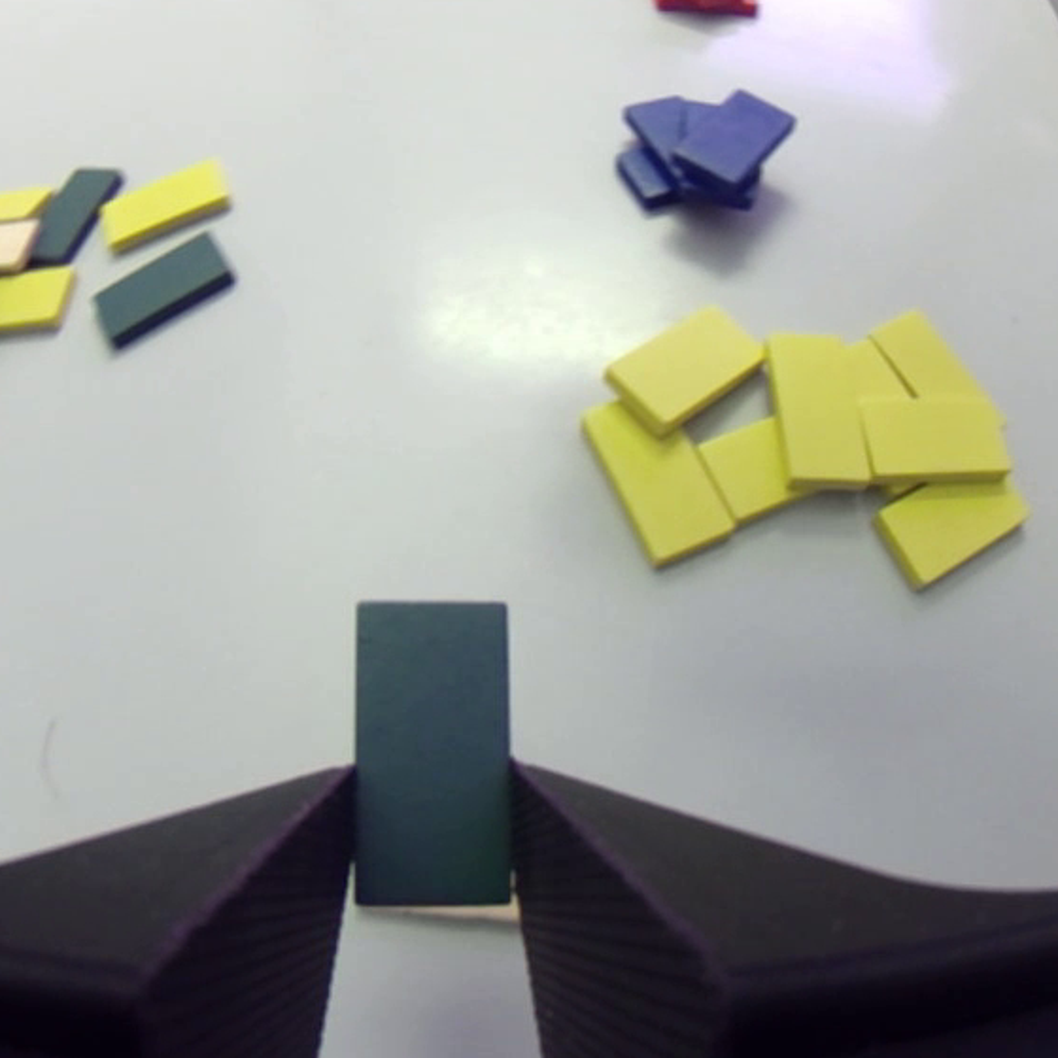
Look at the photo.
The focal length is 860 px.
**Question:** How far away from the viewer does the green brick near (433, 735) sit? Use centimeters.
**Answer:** 14.2 cm

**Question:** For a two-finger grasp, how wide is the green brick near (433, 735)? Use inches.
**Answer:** 1.0 in

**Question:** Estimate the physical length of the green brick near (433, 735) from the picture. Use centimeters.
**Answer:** 5.3 cm

